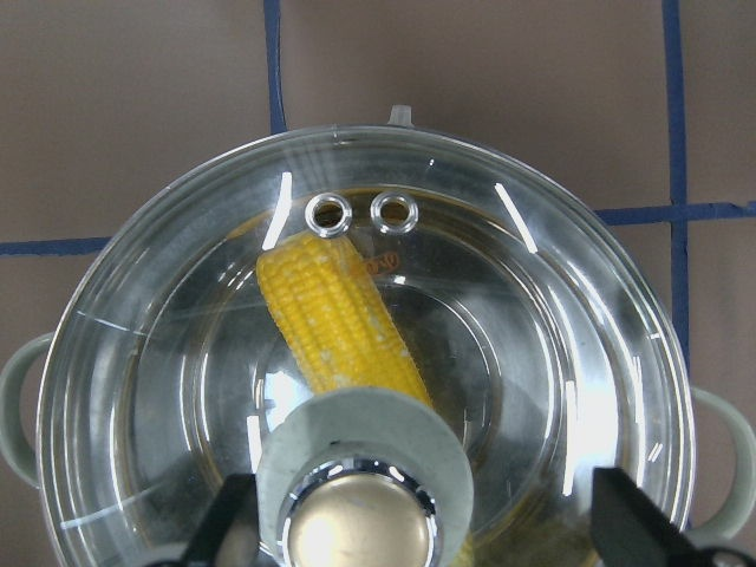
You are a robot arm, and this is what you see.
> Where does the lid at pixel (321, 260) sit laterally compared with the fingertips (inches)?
left: 1.5
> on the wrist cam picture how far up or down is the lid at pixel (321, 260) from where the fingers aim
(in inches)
up: 2.3
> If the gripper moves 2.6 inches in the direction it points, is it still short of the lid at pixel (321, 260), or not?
yes
